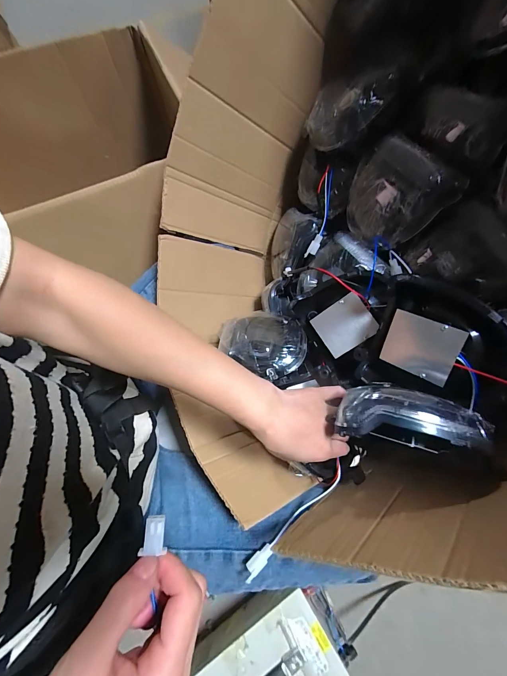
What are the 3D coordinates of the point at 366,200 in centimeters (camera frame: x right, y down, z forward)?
(15.7, -19.1, 41.1)

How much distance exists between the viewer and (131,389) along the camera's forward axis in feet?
1.24

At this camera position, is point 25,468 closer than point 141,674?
No

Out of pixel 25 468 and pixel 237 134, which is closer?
pixel 25 468

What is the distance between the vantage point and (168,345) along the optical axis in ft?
0.78

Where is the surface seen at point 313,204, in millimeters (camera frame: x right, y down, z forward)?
(99, -218, 486)

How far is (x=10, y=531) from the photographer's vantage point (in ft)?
0.56

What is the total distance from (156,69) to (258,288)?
538mm

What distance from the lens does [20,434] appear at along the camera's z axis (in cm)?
17.9

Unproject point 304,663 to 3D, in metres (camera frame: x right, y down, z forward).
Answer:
(0.086, 0.544, 0.496)

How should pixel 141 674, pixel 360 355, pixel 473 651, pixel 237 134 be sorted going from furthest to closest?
pixel 473 651
pixel 237 134
pixel 360 355
pixel 141 674

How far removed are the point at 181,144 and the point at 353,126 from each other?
22.8cm

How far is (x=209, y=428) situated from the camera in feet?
1.32

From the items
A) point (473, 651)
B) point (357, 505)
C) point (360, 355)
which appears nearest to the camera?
point (357, 505)

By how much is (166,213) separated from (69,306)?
0.26 meters

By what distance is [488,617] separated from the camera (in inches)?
22.73

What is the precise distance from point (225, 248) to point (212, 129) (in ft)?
0.54

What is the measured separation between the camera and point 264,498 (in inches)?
13.27

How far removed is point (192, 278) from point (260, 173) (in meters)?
0.22

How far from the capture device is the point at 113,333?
0.22m

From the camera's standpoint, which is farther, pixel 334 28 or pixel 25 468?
pixel 334 28

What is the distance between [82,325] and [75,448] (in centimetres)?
11.7

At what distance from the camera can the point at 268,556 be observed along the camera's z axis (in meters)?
0.31
